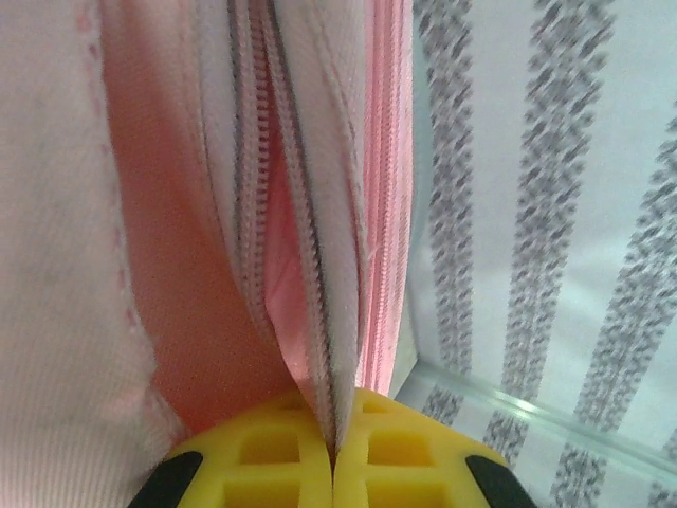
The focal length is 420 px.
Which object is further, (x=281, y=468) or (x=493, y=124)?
(x=493, y=124)

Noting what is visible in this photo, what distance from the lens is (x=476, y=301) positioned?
732 mm

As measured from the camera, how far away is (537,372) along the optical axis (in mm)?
766

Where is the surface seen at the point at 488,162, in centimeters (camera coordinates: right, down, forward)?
(20.5, -12.4, 54.3)

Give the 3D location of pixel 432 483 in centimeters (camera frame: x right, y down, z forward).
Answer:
(1.4, 3.2, 5.9)

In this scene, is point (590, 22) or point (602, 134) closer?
point (590, 22)

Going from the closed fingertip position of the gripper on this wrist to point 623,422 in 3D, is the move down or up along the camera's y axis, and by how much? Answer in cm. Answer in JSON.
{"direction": "down", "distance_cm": 25.5}

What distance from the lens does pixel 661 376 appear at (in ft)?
2.003

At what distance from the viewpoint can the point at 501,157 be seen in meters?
0.527

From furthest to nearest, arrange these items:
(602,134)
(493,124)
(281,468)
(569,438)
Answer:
(569,438) > (493,124) > (602,134) > (281,468)

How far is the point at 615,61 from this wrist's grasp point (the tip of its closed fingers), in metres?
0.465

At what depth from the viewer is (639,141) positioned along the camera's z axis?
0.429 m

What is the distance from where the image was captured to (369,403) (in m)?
0.082

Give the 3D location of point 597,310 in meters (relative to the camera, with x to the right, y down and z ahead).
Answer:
(0.385, 0.077, 0.598)

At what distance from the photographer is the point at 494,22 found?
1.416 ft

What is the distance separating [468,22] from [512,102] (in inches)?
3.97

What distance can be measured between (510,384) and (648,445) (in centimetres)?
23.7

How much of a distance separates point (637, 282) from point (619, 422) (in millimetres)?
345

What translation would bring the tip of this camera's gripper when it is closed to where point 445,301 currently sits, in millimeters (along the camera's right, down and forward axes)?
(213, 47, 686)

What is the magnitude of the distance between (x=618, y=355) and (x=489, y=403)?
1.016 ft

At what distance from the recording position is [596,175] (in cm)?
47.6

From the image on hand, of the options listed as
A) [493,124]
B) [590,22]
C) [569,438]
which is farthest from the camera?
[569,438]

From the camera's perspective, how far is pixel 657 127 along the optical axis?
413 mm

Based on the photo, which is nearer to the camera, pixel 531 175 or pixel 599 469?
pixel 531 175

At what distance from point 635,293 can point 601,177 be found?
0.183 meters

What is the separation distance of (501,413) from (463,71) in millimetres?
686

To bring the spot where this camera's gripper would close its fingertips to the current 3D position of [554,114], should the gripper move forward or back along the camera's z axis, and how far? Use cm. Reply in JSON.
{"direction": "forward", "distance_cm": 36.5}
